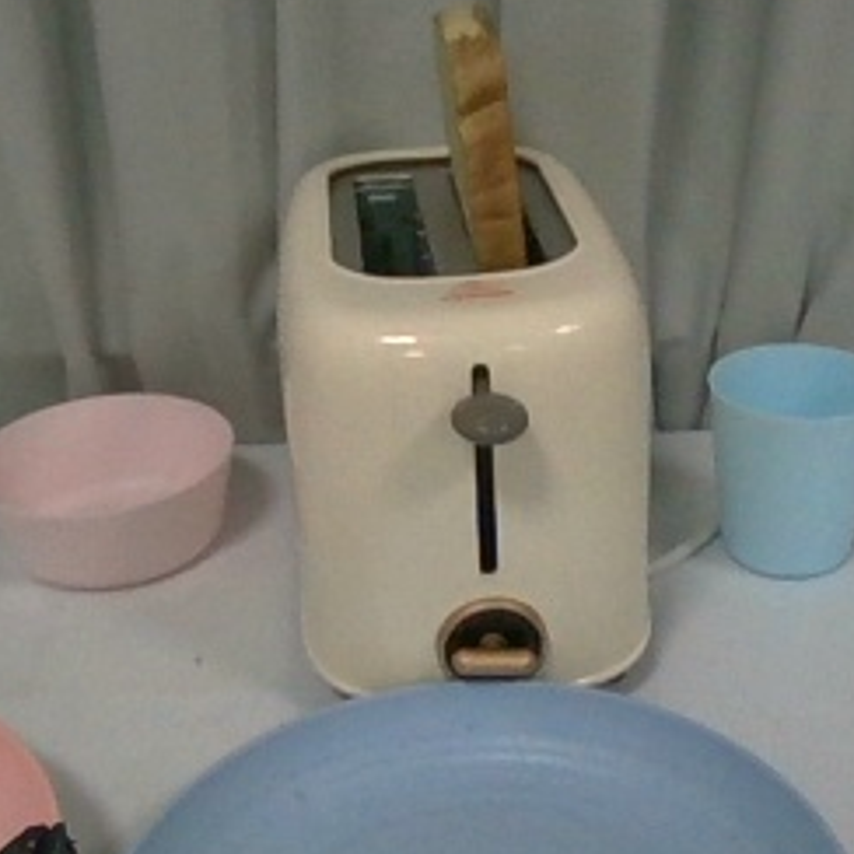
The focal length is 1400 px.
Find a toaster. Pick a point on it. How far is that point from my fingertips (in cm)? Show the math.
Where the fingertips would meet: at (583, 834), depth ≈ 10.0 cm
Toaster: at (467, 407), depth ≈ 44.2 cm
Ahead = object depth − fingertip depth = 44.2 − 10.0 = 34.2 cm
Right of the fingertips ≈ -1.0 cm
Down from the fingertips ≈ -5.8 cm
Total distance = √(ahead² + right² + down²) = √(34.2² + (-1.0)² + (-5.8)²) = 34.7 cm
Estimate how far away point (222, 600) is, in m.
0.607
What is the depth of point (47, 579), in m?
0.615
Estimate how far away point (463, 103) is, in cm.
49.1
